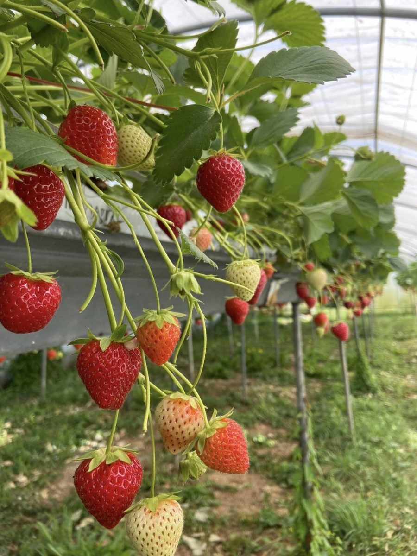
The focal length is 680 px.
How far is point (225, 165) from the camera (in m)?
0.427
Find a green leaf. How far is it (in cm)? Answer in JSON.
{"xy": [47, 153], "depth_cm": 31.5}
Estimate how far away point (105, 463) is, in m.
0.404
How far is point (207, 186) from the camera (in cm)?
42.8
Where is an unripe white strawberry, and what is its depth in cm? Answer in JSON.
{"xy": [134, 147], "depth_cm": 44.0}
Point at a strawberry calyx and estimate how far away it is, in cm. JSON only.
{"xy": [107, 339], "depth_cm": 38.5}
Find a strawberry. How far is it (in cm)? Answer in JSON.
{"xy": [108, 484], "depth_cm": 39.6}
